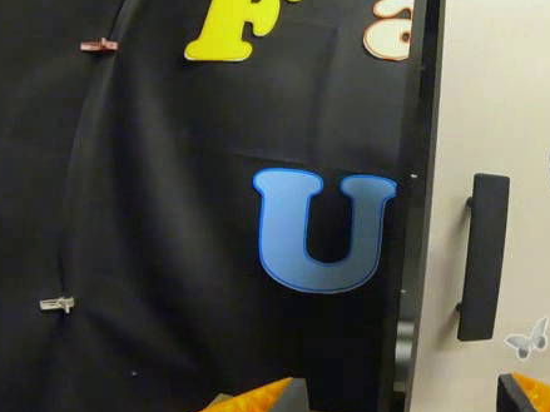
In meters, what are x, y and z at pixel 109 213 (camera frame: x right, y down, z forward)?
(-0.424, 0.024, 0.956)

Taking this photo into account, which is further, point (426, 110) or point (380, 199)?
point (380, 199)

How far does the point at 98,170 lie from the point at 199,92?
1.106 ft

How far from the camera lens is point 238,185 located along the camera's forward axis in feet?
2.985

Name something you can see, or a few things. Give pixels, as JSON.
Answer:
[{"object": "handle", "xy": [482, 257]}]

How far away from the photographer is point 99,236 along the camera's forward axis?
95.2cm

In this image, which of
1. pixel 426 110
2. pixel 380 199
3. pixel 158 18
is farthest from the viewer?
pixel 158 18

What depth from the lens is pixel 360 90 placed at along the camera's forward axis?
0.875 meters

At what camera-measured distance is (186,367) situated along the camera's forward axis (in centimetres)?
93.1

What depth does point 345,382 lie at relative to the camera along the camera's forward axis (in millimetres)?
857

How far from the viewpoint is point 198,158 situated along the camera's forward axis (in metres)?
0.931

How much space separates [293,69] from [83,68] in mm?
555

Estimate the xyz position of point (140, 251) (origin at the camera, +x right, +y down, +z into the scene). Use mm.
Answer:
(-336, 123, 947)

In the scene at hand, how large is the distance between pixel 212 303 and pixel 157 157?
0.405 metres

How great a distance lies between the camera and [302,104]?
89.4 centimetres

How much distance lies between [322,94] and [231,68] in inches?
9.50

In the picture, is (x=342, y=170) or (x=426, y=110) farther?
(x=342, y=170)

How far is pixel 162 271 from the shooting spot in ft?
3.050
